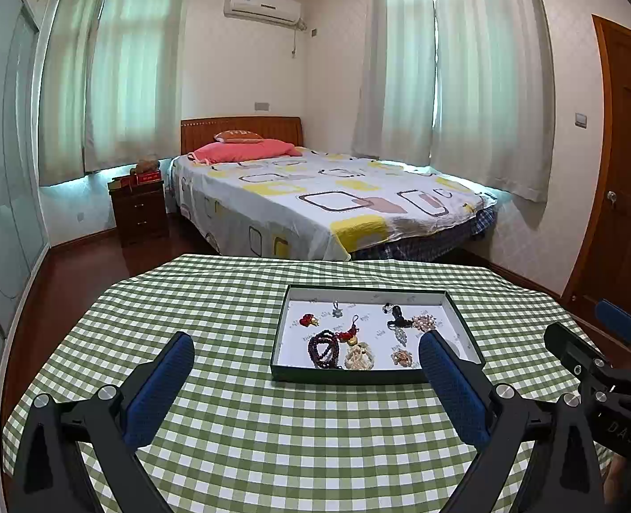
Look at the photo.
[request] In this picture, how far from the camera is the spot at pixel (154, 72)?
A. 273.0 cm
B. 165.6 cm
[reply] B. 165.6 cm
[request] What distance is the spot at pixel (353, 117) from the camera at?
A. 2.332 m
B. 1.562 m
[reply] A. 2.332 m
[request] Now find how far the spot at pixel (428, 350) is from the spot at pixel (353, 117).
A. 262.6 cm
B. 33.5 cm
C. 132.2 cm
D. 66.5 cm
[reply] A. 262.6 cm
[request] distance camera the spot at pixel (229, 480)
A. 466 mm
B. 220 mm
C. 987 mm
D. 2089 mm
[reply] B. 220 mm
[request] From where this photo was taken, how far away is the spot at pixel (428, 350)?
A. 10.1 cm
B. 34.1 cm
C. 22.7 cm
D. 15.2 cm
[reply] A. 10.1 cm
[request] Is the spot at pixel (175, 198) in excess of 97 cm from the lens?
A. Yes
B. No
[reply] A. Yes
